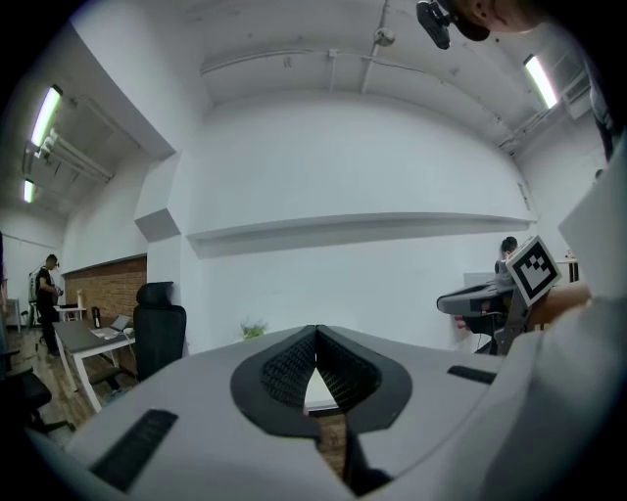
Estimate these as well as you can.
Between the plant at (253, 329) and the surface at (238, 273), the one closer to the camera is the plant at (253, 329).
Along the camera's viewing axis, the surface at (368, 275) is 97.6 centimeters out.
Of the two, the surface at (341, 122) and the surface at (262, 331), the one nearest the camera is the surface at (262, 331).
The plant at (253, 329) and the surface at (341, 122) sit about 168.2 centimeters from each other.
